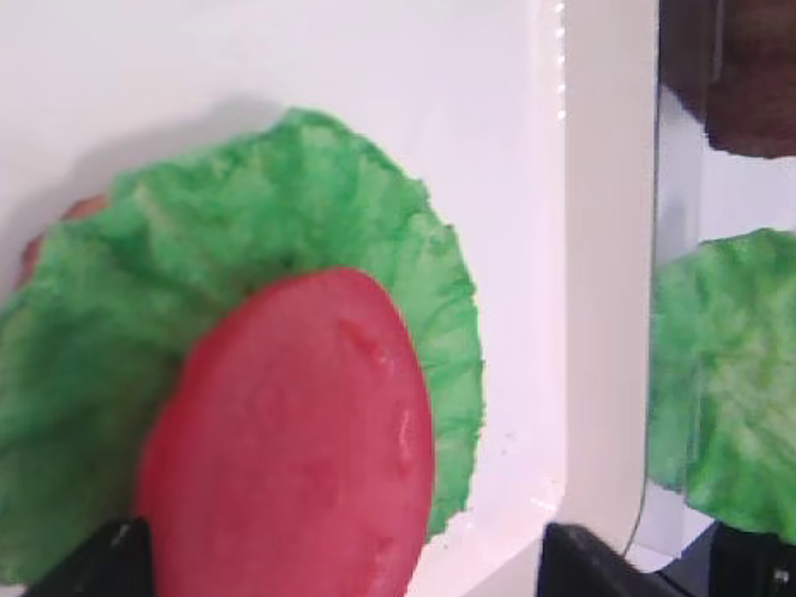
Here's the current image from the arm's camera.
[request] Tell me the end-effector-frame translation to the red tomato slice at (288, 467).
[reply] The move is 9 mm left, 9 mm up and 11 mm forward.
